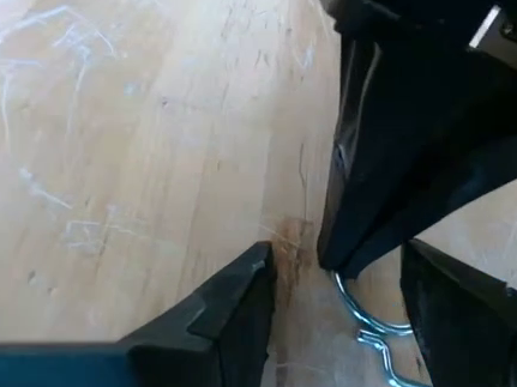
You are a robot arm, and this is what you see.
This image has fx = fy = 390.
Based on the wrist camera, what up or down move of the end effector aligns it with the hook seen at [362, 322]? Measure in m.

0.015 m down

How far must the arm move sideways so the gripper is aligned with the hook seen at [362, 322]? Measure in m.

0.008 m right

